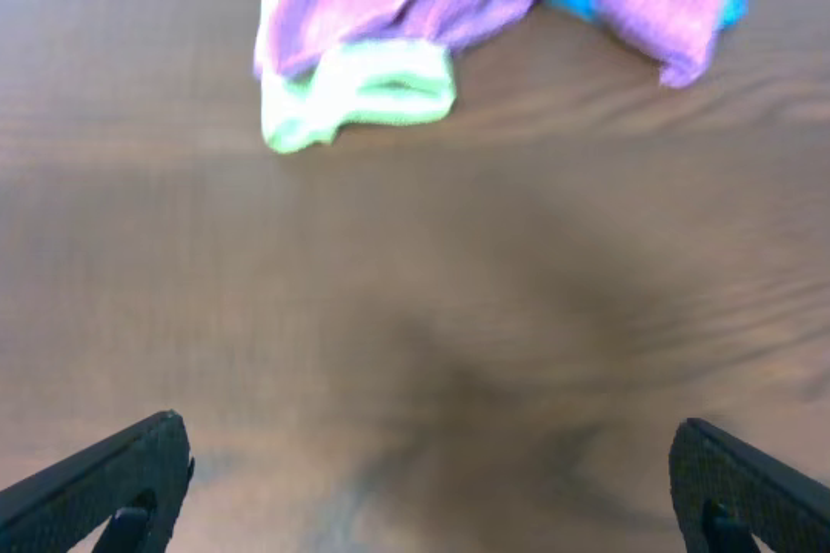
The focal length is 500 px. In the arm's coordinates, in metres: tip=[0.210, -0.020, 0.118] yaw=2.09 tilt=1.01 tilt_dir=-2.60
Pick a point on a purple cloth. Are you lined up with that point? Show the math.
Purple cloth: pixel (669, 28)
Spot straight below the gripper: (431, 534)
Offset right in the picture ~ 0.156 m
Offset up in the picture ~ 0.295 m
Picture right, in the arm's axes = (cos(yaw), sin(yaw)) = (cos(2.09), sin(2.09)) = (-0.496, 0.868)
Picture up, in the arm's axes = (-sin(yaw), cos(yaw)) = (-0.868, -0.496)
Move = offset right * picture right + offset up * picture up = 0.156 * (-0.496, 0.868) + 0.295 * (-0.868, -0.496) = (-0.333, -0.011) m
Goal = tip + move = (0.210, -0.020) + (-0.333, -0.011) = (-0.123, -0.031) m
Distance to move = sqrt((-0.333)**2 + (-0.011)**2) = 0.333 m
Lined up (within 0.02 m)? 0.333 >= 0.02, so no
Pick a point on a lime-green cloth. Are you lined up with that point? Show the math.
Lime-green cloth: pixel (383, 83)
Spot straight below the gripper: (431, 534)
Offset right in the picture ~ -0.030 m
Offset up in the picture ~ 0.244 m
Picture right, in the arm's axes = (cos(yaw), sin(yaw)) = (cos(2.09), sin(2.09)) = (-0.496, 0.868)
Picture up, in the arm's axes = (-sin(yaw), cos(yaw)) = (-0.868, -0.496)
Move = offset right * picture right + offset up * picture up = -0.030 * (-0.496, 0.868) + 0.244 * (-0.868, -0.496) = (-0.197, -0.147) m
Goal = tip + move = (0.210, -0.020) + (-0.197, -0.147) = (0.013, -0.167) m
Distance to move = sqrt((-0.197)**2 + (-0.147)**2) = 0.246 m
Lined up (within 0.02 m)? 0.246 >= 0.02, so no
